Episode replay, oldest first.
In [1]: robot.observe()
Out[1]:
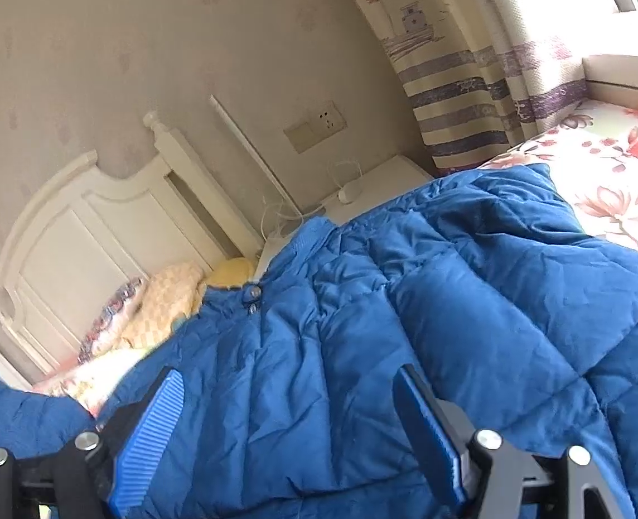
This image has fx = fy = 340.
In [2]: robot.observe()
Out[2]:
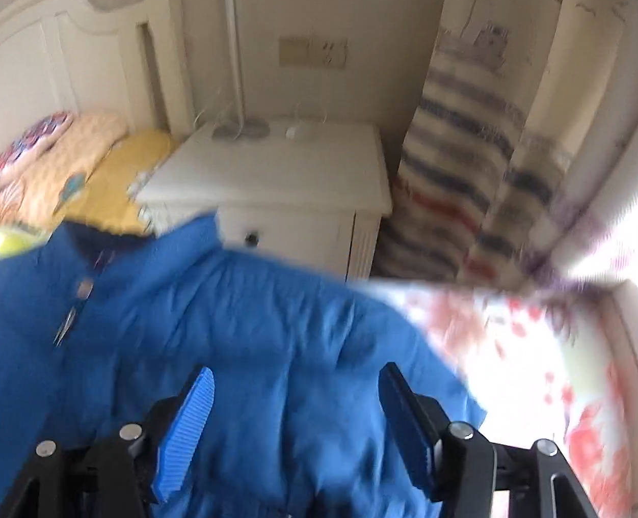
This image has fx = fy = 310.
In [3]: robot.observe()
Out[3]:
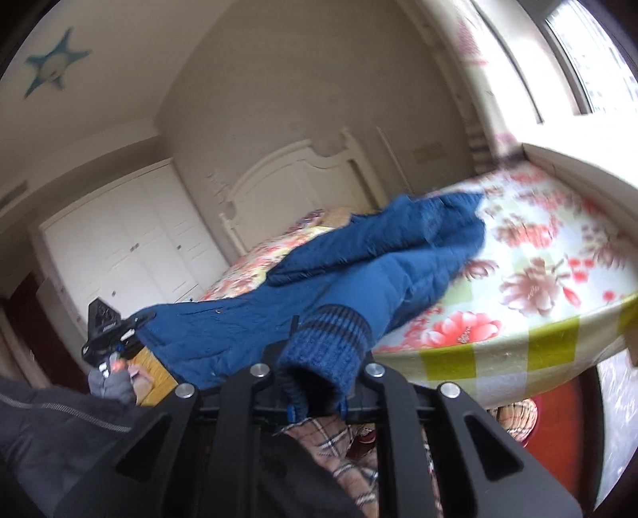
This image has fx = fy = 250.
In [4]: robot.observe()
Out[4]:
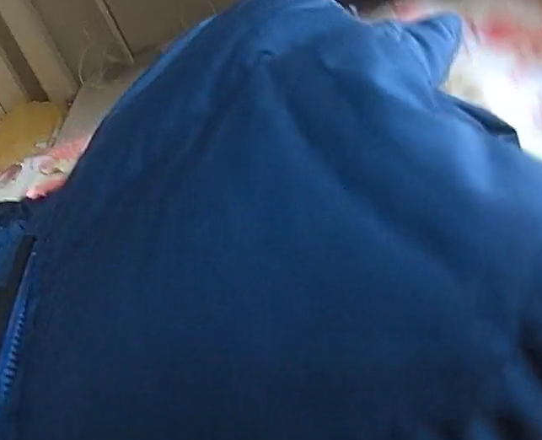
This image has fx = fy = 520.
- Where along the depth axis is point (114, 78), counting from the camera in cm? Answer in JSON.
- {"value_cm": 108.2}
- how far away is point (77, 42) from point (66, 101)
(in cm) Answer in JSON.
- {"value_cm": 15.5}
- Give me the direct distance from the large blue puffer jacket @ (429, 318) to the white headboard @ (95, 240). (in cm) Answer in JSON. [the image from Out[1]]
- {"value_cm": 127.6}
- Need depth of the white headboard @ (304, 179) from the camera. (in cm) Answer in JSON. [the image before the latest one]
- {"value_cm": 164.3}
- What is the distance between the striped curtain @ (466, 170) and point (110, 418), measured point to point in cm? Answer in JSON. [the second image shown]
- {"value_cm": 60.4}
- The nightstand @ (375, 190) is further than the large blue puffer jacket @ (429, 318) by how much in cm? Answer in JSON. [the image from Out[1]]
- {"value_cm": 69.4}
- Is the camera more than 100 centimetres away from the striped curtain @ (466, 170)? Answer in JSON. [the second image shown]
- {"value": false}
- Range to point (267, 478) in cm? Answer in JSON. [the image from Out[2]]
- {"value_cm": 10.5}
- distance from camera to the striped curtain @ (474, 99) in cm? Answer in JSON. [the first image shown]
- {"value_cm": 61.0}
